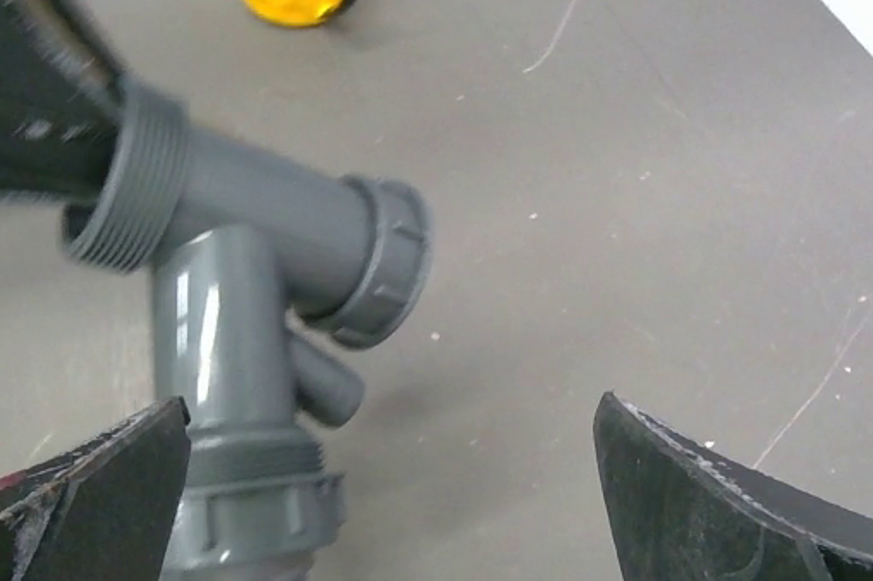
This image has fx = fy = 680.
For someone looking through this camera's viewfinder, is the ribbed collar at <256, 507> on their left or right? Left
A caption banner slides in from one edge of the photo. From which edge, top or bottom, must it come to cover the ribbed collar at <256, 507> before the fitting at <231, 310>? Bottom
